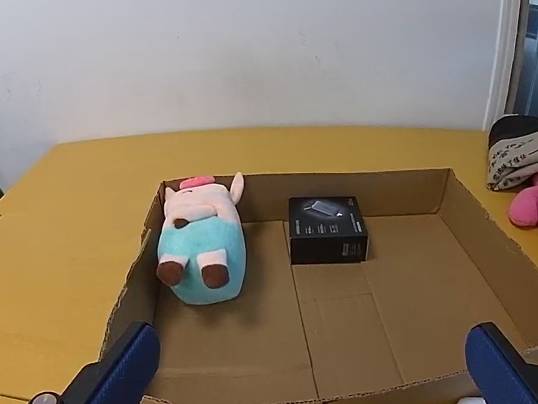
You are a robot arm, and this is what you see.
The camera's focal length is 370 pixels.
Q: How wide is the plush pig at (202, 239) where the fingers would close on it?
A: I'd estimate 92 mm.
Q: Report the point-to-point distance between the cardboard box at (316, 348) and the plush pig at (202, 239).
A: About 162 mm, straight-line.
